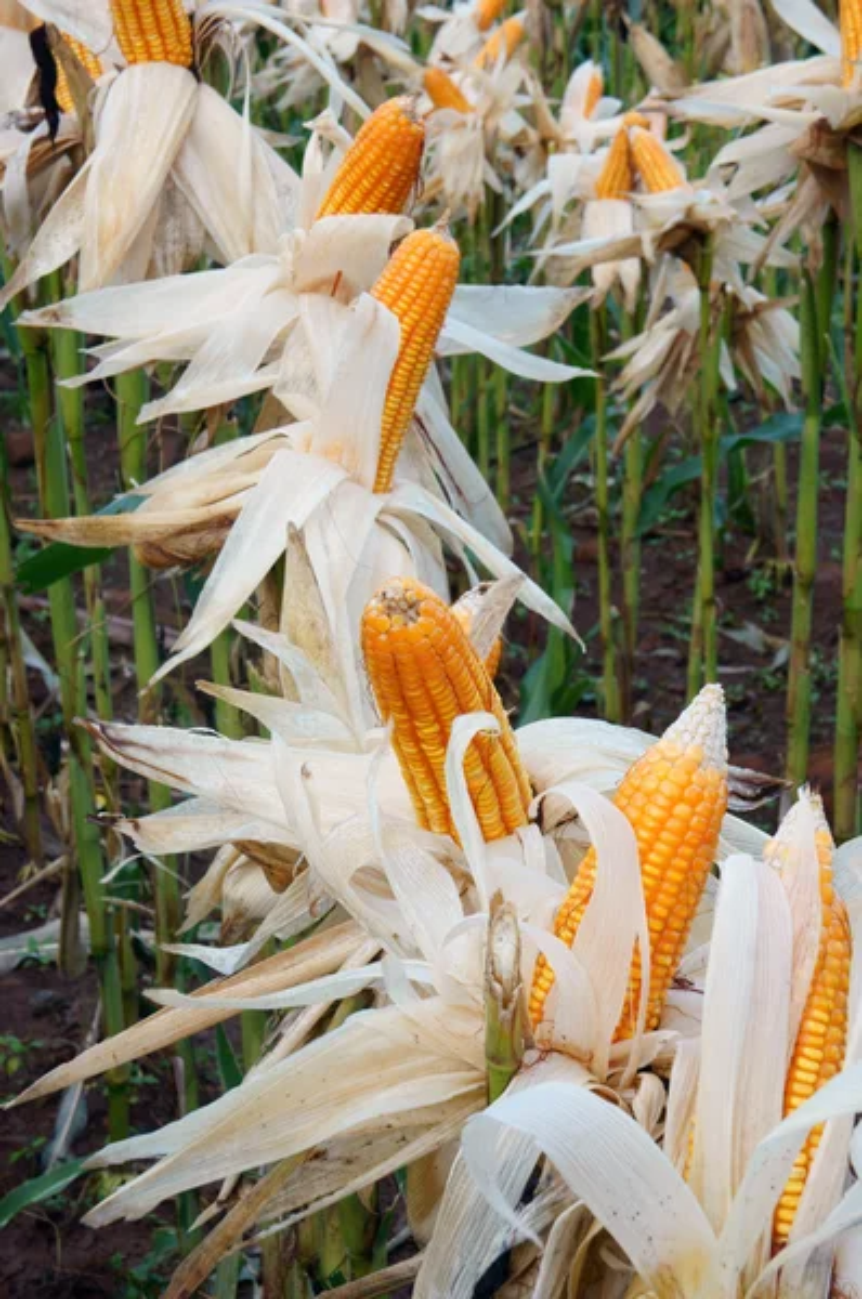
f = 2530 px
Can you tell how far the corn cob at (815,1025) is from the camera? approximately 911 mm
